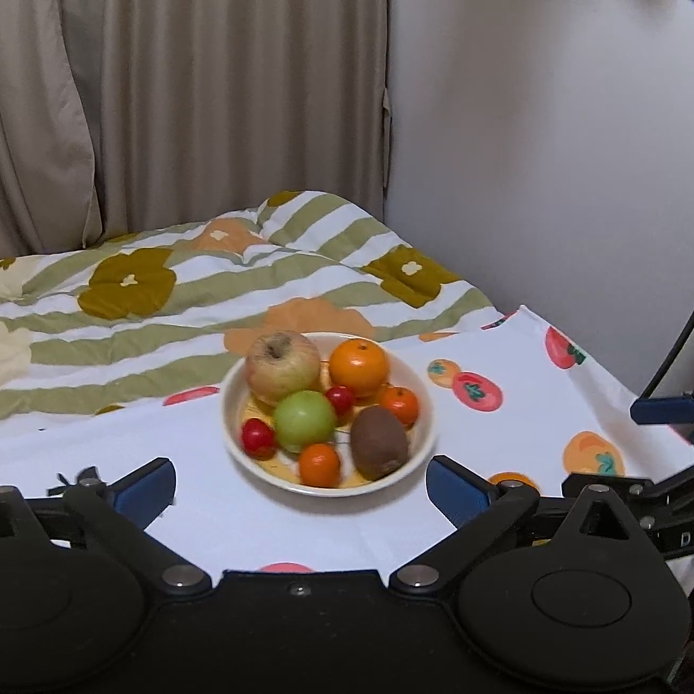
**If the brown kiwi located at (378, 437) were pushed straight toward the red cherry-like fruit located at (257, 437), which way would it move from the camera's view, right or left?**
left

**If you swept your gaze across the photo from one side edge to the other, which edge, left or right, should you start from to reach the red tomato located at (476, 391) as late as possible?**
left

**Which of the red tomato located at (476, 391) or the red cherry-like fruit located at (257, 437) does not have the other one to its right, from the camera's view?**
the red tomato

